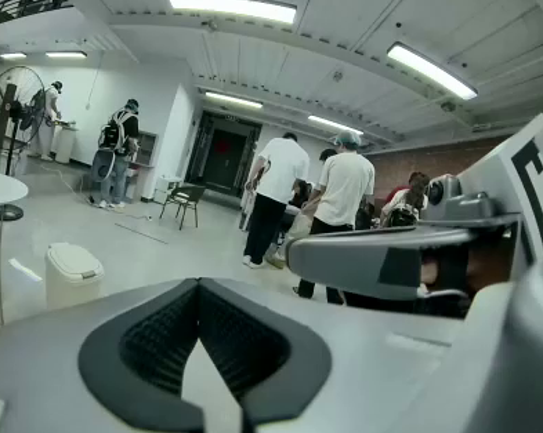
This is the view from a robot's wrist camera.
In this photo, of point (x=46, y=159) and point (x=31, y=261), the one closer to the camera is point (x=31, y=261).
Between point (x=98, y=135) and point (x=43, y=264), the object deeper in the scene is point (x=98, y=135).
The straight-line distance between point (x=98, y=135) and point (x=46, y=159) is 117 cm.
